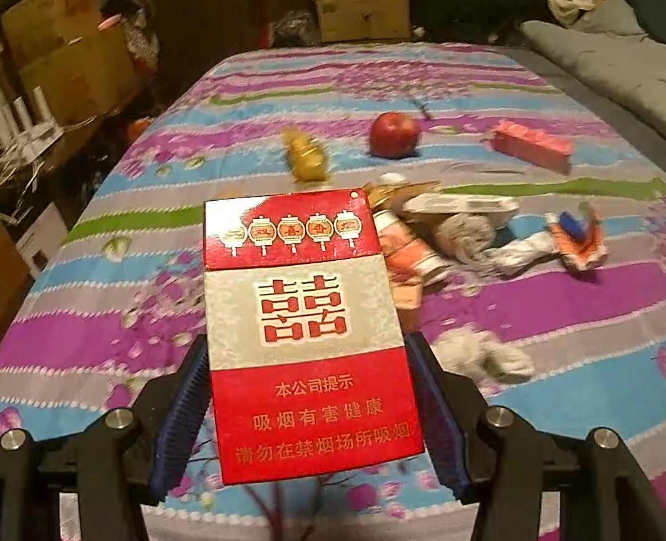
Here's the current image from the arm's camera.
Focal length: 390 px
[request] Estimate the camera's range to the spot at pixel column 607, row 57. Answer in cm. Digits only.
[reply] 77.9
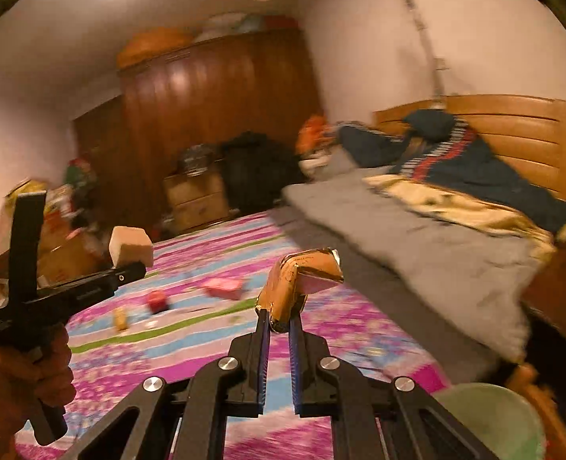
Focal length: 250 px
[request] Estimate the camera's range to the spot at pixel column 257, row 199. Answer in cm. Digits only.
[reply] 196.2
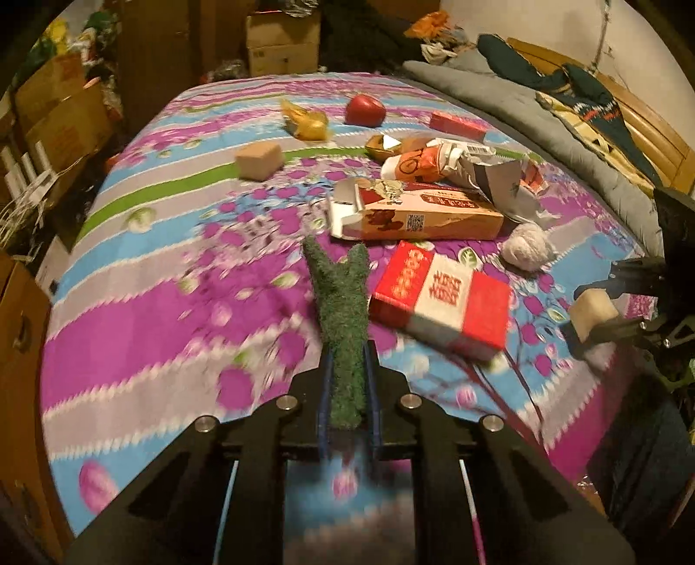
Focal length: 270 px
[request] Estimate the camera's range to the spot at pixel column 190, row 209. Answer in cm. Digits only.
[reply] 22.8
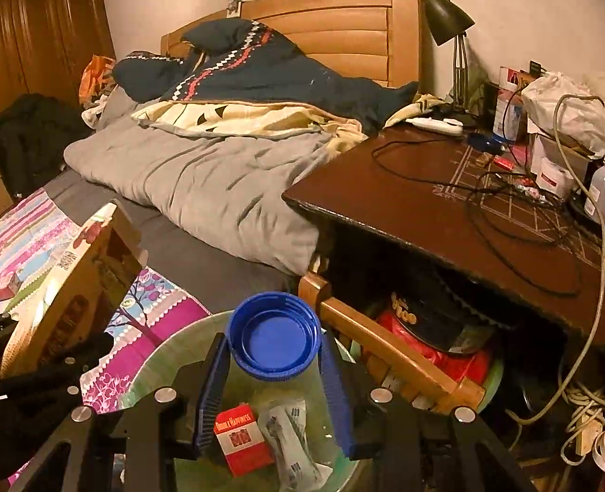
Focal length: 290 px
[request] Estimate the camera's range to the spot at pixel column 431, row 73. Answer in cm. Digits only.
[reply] 80.8
